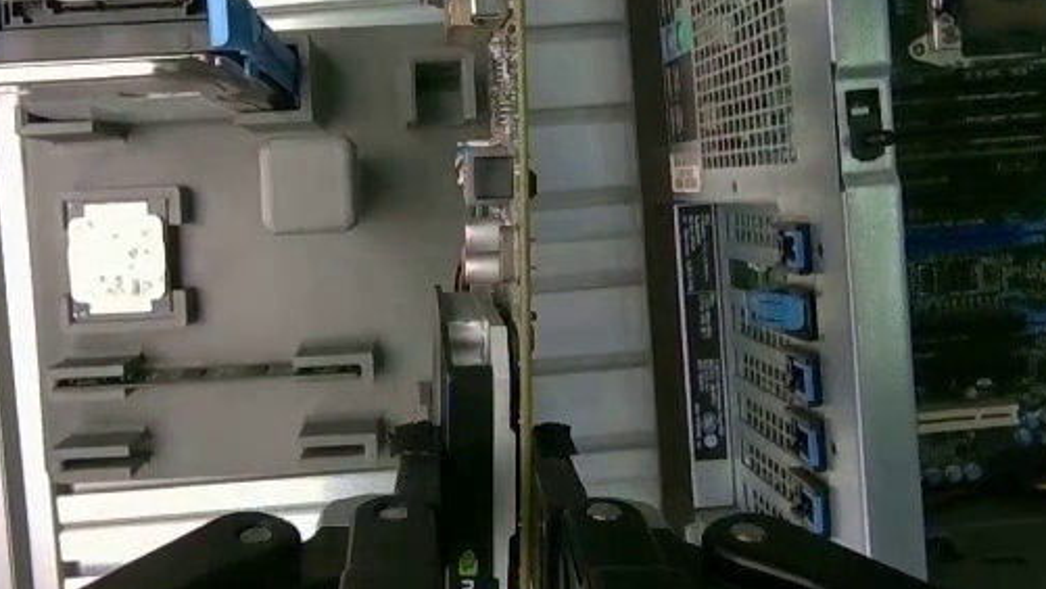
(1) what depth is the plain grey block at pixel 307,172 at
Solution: The camera is 0.247 metres from the plain grey block at pixel 307,172.
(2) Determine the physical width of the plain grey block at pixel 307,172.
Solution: Approximately 0.028 metres.
